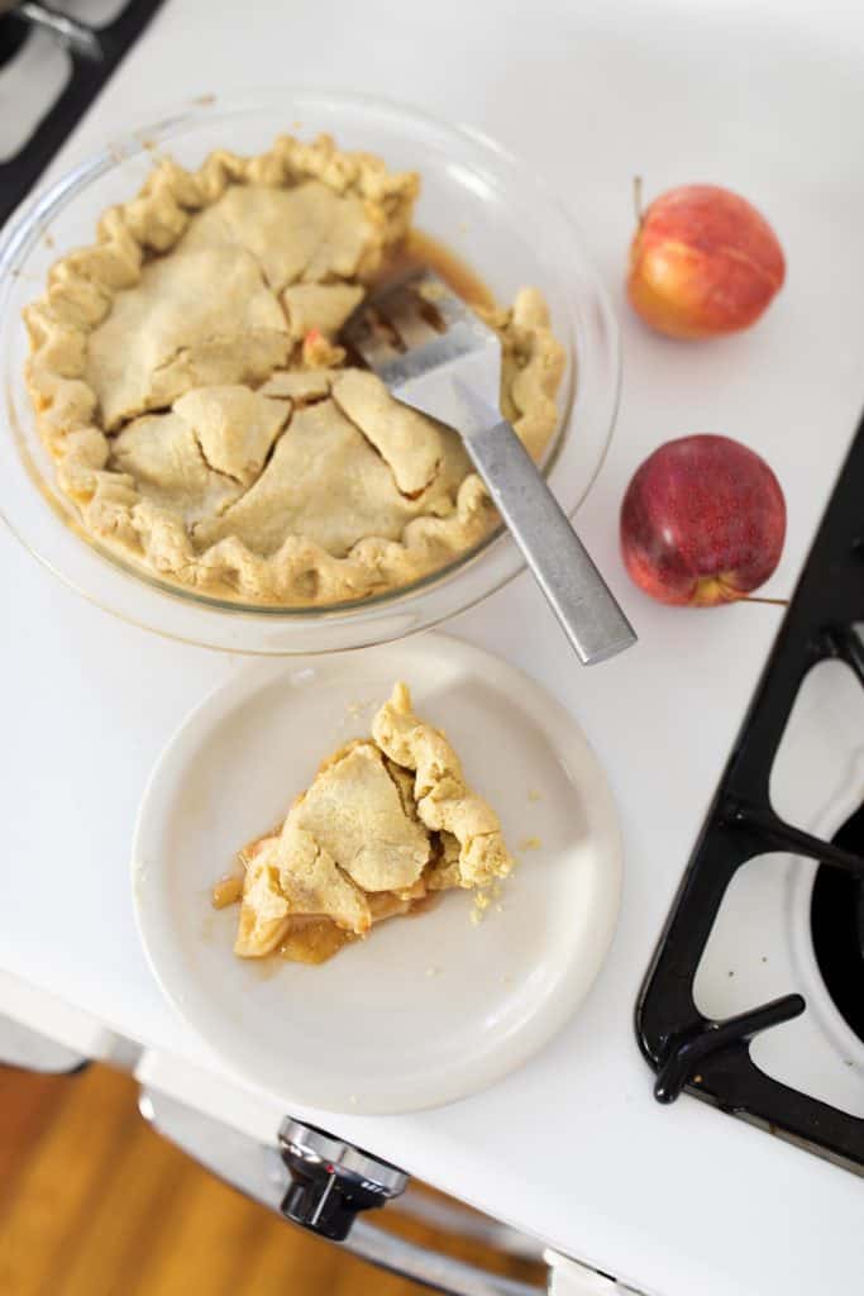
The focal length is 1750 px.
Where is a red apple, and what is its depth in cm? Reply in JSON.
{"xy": [702, 522], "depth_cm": 67.8}
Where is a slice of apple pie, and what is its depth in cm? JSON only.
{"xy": [368, 842], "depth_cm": 65.0}
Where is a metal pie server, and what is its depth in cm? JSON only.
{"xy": [468, 401], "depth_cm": 70.6}
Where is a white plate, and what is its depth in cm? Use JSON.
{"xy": [404, 970], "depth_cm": 65.9}
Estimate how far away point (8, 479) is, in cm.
69.8
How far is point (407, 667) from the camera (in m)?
0.69
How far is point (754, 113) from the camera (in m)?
0.81
